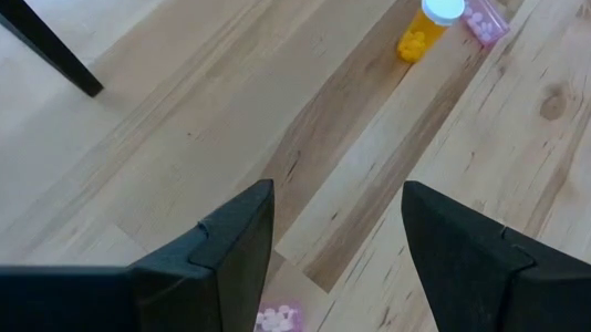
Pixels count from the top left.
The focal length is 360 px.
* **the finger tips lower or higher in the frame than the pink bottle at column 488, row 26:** Lower.
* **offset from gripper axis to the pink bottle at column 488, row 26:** Right 134 mm; up 40 mm.
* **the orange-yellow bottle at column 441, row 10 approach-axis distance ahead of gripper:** 146 mm.
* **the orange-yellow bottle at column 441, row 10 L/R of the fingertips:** Right.
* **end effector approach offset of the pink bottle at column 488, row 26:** 211 mm.
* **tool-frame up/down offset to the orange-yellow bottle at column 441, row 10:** Up 53 mm.
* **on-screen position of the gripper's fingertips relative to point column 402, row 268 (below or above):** Above.
